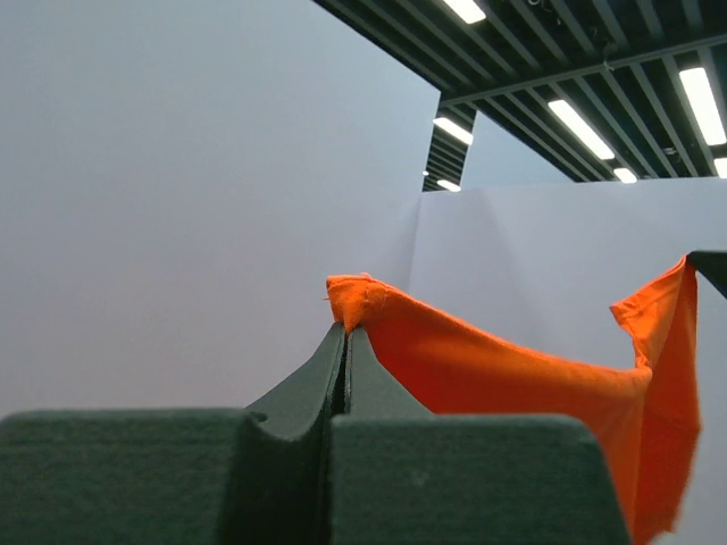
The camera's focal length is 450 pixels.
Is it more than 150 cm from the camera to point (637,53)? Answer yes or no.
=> yes
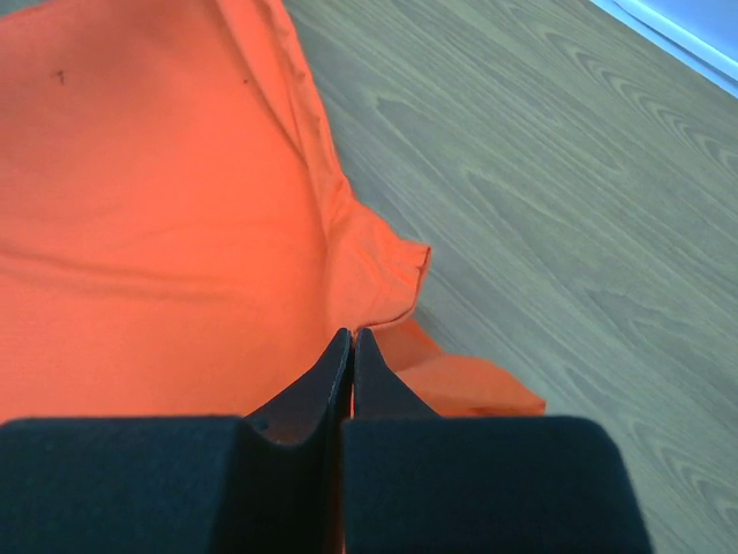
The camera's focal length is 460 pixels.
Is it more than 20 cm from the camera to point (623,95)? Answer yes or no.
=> yes
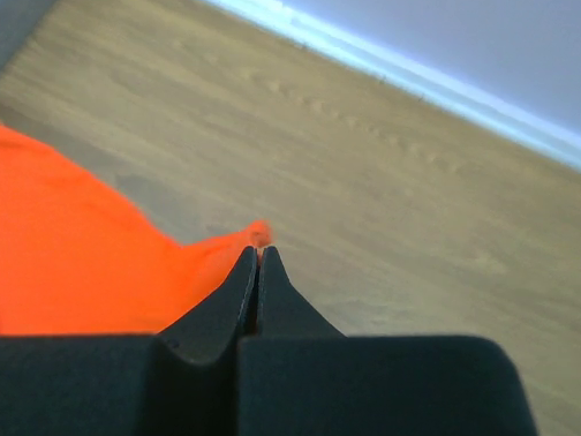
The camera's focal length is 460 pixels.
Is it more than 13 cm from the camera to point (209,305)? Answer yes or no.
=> no
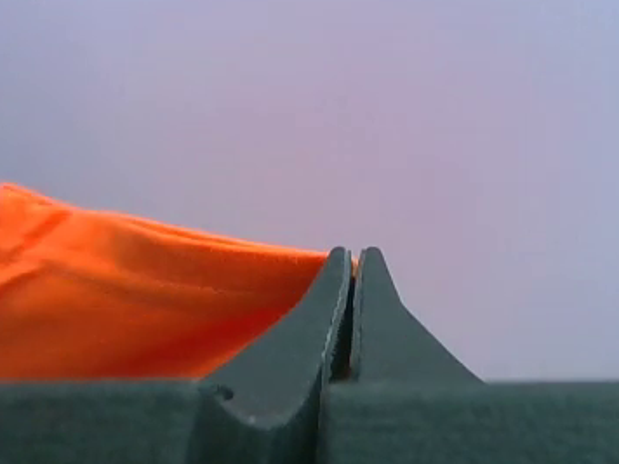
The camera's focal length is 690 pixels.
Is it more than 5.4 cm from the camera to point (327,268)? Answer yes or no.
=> yes
